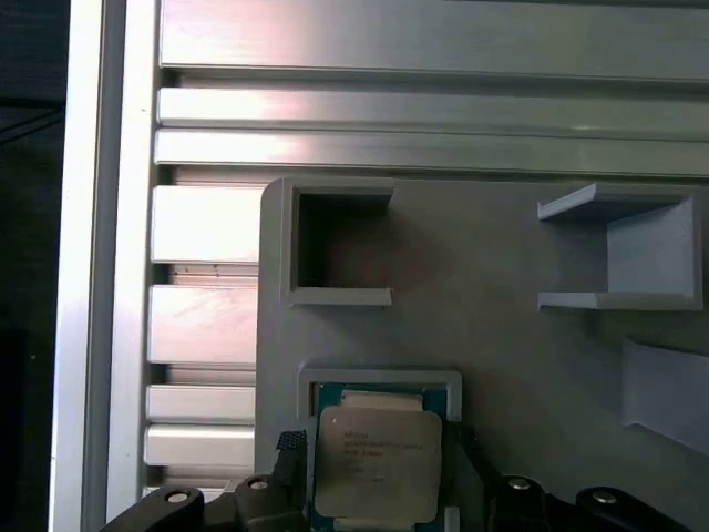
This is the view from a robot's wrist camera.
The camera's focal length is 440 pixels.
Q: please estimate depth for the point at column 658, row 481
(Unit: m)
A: It's roughly 0.168 meters from the lens.
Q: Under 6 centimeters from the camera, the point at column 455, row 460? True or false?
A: false
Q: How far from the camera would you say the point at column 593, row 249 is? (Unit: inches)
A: 6.7 inches.
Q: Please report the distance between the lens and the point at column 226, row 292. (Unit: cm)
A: Estimated at 17.6 centimeters.
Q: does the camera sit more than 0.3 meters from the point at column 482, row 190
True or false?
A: false
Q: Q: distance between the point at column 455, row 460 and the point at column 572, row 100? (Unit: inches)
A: That's roughly 5.8 inches.
